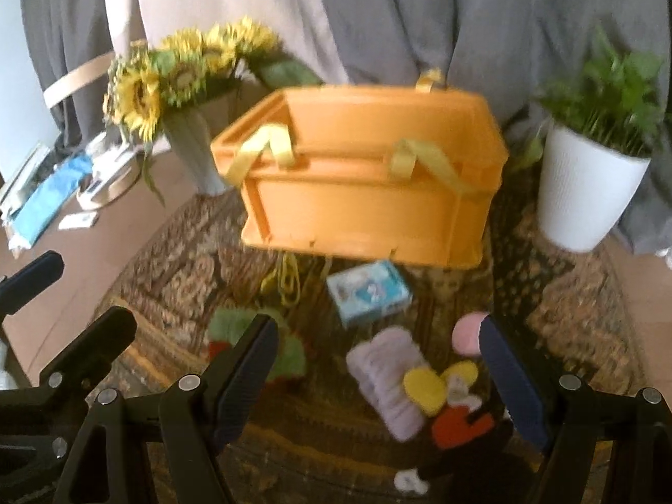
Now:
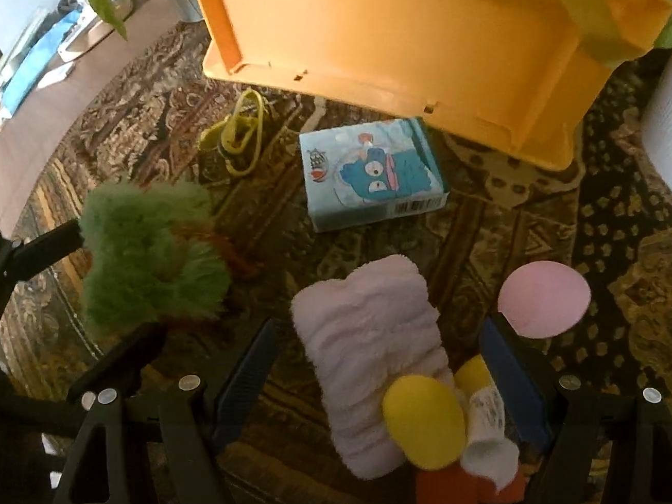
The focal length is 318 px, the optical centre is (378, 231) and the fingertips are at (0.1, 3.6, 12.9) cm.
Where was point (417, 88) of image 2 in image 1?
[384, 241]
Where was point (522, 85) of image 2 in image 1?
[439, 227]
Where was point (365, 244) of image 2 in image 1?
[373, 331]
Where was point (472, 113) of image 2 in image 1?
[417, 248]
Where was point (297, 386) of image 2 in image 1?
[353, 410]
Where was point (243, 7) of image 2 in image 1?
[272, 201]
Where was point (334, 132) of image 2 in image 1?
[345, 273]
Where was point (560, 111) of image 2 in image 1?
[464, 235]
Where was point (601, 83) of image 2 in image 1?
[484, 210]
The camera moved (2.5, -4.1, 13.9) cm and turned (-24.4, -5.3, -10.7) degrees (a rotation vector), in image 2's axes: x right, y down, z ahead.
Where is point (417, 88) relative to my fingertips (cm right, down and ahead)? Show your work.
In image 1: (384, 241)
Lens distortion: too large to triangulate
Estimated depth ≈ 18.4 cm
Right of the camera ≈ 2.4 cm
Down from the camera ≈ -8.9 cm
Offset = (right, down, depth) − fingertips = (2.4, -8.9, 18.4) − (0.1, 3.6, 12.9) = (2.3, -12.5, 5.5) cm
Would the fingertips close on that exact spot? no
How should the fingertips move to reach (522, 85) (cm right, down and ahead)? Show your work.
In image 1: (439, 227)
Lens distortion: too large to triangulate
Estimated depth ≈ 14.8 cm
Right of the camera ≈ 7.8 cm
Down from the camera ≈ -8.0 cm
Offset = (right, down, depth) − fingertips = (7.8, -8.0, 14.8) − (0.1, 3.6, 12.9) = (7.7, -11.6, 1.9) cm
Would the fingertips close on that exact spot? no
